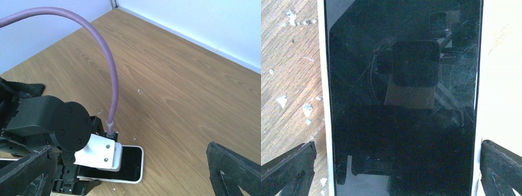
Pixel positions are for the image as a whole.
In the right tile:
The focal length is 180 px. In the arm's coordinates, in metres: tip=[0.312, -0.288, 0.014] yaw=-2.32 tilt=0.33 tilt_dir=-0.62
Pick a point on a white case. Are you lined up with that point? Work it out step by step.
White case: at (321, 70)
Spot straight below the gripper: (395, 153)
Offset right in the image: about -0.035 m
Offset up in the image: about 0.045 m
Image right, in the arm's axes = (cos(yaw), sin(yaw)) = (cos(-2.32), sin(-2.32)) = (-0.681, -0.732)
Image up, in the arm's axes = (-sin(yaw), cos(yaw)) = (0.732, -0.681)
Move = offset right * image right + offset up * image up = -0.035 * (-0.681, -0.732) + 0.045 * (0.732, -0.681) = (0.057, -0.005) m
Target = tip + move = (0.312, -0.288) + (0.057, -0.005) = (0.369, -0.293) m
Length of the move = sqrt(0.057^2 + (-0.005)^2) = 0.057 m
Lined up (within 0.02 m)? 0.057 >= 0.02, so no
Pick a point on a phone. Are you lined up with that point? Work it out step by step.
Phone: at (403, 93)
Spot straight below the gripper: (395, 153)
Offset right in the image: about 0.005 m
Offset up in the image: about 0.034 m
Image right, in the arm's axes = (cos(yaw), sin(yaw)) = (cos(-2.32), sin(-2.32)) = (-0.681, -0.732)
Image up, in the arm's axes = (-sin(yaw), cos(yaw)) = (0.732, -0.681)
Move = offset right * image right + offset up * image up = 0.005 * (-0.681, -0.732) + 0.034 * (0.732, -0.681) = (0.021, -0.027) m
Target = tip + move = (0.312, -0.288) + (0.021, -0.027) = (0.333, -0.315) m
Length of the move = sqrt(0.021^2 + (-0.027)^2) = 0.034 m
Lined up (within 0.02 m)? 0.034 >= 0.02, so no
